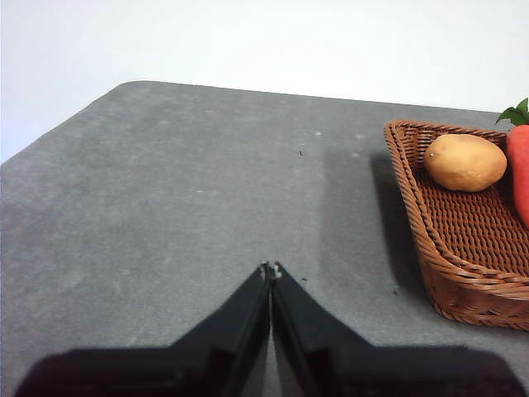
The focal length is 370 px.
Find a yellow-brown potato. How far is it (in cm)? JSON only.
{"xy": [464, 161], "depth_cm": 39.0}
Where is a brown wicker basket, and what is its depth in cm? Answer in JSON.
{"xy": [471, 237], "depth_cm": 35.1}
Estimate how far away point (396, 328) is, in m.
0.268
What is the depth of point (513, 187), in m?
0.389
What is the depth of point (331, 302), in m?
0.285
